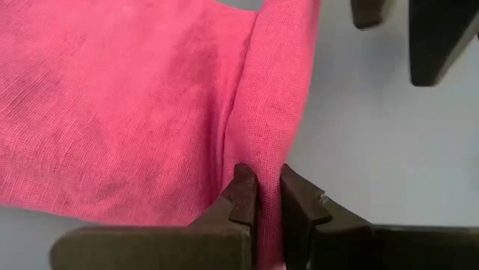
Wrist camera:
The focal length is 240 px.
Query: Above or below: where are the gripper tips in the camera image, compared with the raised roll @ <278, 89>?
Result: below
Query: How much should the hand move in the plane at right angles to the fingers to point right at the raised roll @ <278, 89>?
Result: right by 6 millimetres, then up by 39 millimetres
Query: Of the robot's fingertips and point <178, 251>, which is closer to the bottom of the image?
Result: point <178, 251>
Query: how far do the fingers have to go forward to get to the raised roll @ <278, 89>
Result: roughly 8 millimetres
